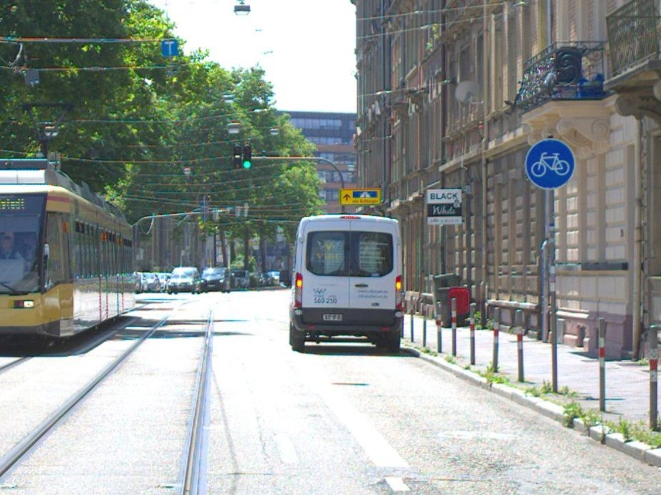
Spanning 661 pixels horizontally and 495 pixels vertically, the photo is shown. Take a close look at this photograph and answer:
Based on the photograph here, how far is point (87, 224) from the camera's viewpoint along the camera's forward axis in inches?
1773

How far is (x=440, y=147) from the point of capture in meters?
79.2

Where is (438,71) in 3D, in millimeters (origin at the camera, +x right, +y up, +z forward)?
(3482, 5628, 79338)

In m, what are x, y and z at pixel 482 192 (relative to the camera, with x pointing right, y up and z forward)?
(3.95, 1.42, 64.16)

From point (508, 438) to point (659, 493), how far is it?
524 cm

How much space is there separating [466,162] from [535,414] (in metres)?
40.3

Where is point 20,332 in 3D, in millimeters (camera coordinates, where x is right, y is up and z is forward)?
(-5499, -1489, 43392)

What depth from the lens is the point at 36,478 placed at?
18090 millimetres

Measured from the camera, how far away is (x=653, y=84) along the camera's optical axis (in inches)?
1347

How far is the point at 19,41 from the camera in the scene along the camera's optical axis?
60.4 m

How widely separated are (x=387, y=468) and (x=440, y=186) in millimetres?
59855

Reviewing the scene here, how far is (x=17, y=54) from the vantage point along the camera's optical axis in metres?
59.1

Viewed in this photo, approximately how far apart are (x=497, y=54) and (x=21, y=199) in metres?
21.2

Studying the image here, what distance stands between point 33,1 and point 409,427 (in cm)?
4067

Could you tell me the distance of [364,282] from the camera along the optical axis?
44756 mm

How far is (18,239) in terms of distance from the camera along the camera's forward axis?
50.3 m

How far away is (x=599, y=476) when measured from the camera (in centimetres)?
1897

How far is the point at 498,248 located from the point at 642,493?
1737 inches
